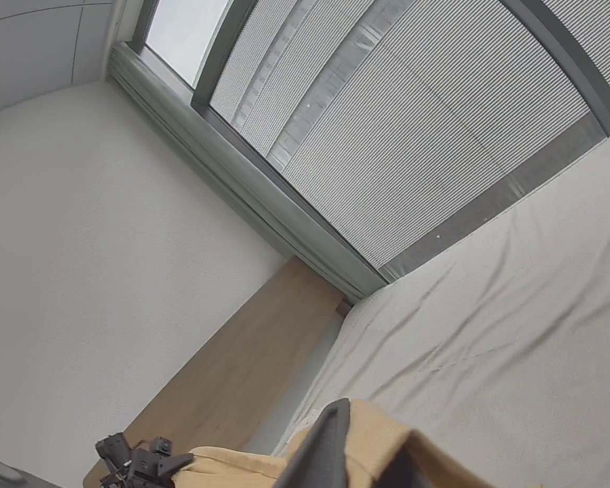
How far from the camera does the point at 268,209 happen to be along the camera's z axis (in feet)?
5.035

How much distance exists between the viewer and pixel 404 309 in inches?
40.55

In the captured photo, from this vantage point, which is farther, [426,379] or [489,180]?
[489,180]

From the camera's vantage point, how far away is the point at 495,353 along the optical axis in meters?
0.470

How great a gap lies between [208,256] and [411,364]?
1.122 metres

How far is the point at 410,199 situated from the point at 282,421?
1208 mm

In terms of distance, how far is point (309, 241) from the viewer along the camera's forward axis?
1.517 metres

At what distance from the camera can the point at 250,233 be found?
65.05 inches

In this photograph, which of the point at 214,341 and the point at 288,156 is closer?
the point at 214,341

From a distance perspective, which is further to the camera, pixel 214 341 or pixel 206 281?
pixel 206 281

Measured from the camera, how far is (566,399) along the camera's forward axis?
0.262 metres

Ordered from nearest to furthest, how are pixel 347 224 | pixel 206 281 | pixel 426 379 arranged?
pixel 426 379, pixel 206 281, pixel 347 224

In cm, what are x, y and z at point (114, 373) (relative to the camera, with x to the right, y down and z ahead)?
(-76.4, 48.5, 90.9)

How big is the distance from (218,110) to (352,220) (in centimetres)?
112.1

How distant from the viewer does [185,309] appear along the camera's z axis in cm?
120.5

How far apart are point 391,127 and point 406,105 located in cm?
12.3

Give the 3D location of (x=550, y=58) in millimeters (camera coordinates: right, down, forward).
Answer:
(925, -767, 686)

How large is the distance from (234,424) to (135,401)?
1.301 feet

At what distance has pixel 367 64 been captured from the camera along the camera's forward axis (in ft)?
3.647

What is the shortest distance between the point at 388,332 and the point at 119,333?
1.102 meters

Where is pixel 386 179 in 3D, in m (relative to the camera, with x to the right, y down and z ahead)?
(0.407, -0.333, 1.326)

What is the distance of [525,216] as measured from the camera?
76.8cm

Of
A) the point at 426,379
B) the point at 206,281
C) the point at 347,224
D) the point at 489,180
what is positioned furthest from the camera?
the point at 347,224
